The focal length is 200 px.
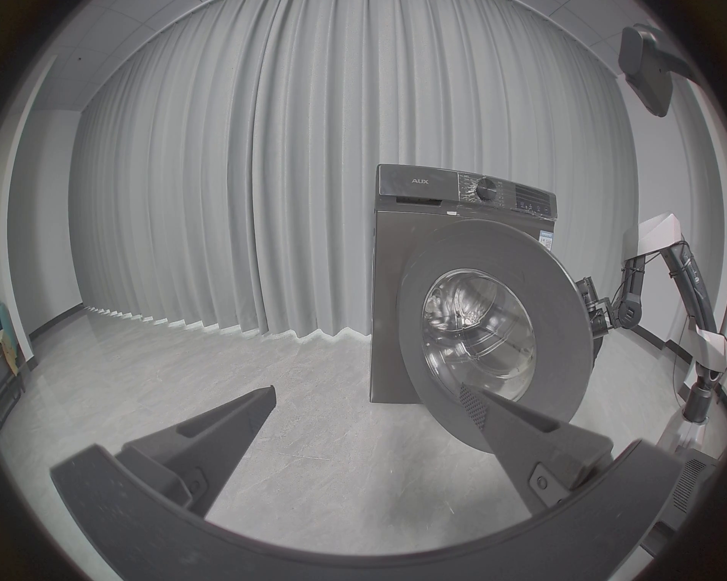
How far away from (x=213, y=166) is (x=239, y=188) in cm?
26.7

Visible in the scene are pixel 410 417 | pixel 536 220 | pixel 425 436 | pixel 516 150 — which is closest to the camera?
pixel 536 220

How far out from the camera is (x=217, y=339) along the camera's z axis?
3.623ft

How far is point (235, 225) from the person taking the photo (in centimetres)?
97.2

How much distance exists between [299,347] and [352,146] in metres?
1.139

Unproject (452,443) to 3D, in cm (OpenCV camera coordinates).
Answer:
(31.4, 54.0, 55.2)

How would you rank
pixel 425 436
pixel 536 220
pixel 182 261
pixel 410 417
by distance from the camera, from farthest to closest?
1. pixel 182 261
2. pixel 410 417
3. pixel 425 436
4. pixel 536 220

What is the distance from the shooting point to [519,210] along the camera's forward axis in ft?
1.498

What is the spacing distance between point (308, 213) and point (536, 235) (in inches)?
40.09

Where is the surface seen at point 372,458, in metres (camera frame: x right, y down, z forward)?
(0.030, 0.545, 0.522)

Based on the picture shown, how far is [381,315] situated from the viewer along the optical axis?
59.3 centimetres

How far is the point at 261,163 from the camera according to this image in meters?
0.863

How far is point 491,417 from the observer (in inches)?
2.72

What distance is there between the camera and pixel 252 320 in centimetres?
118.5

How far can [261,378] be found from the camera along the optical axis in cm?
84.5

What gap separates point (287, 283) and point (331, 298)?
273 millimetres

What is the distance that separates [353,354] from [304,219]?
78.1cm

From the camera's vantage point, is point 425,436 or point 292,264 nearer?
point 425,436

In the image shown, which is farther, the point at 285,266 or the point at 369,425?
the point at 285,266

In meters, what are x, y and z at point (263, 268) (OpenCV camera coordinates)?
(-0.566, -0.124, 1.044)

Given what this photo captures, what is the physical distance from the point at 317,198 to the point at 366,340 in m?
0.861

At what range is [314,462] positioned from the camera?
19.68 inches

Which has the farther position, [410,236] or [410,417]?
[410,417]
